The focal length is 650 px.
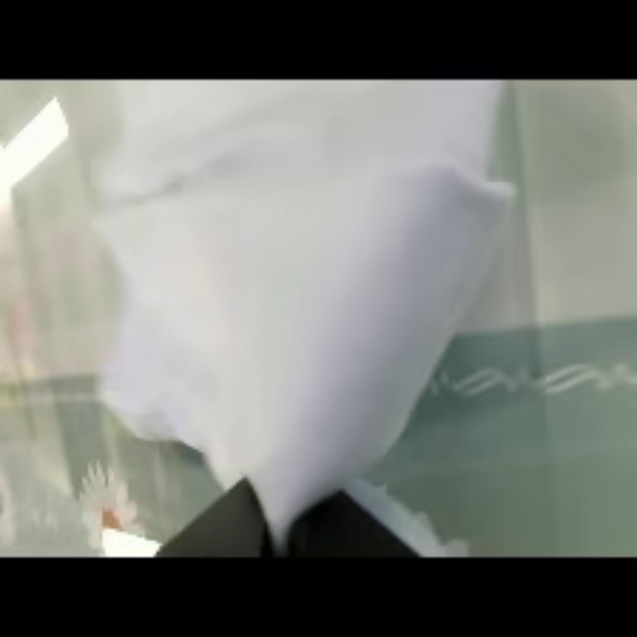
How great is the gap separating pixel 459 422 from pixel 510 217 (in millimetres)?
85

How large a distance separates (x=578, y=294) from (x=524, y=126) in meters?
0.059

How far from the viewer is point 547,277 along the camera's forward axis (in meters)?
0.226

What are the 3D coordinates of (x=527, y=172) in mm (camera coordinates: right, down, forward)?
(84, -61, 220)

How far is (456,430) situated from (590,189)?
0.108 meters

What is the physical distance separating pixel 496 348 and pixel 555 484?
0.180 feet

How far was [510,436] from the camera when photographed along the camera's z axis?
25.2 cm

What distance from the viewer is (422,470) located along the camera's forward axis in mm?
285

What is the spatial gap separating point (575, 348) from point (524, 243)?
0.041m

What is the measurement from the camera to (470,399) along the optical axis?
262 millimetres

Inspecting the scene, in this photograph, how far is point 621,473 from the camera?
22.4 cm

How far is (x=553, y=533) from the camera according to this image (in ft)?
0.815

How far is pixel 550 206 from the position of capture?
0.217 m

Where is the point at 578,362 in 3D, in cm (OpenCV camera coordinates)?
(10.4, 0.3, 22.6)

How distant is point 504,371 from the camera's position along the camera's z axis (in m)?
0.248

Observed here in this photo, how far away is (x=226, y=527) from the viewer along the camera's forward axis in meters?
0.144

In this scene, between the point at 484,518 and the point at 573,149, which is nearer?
the point at 573,149

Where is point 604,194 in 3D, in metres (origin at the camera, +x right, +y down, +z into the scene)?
(0.102, -0.049, 0.203)
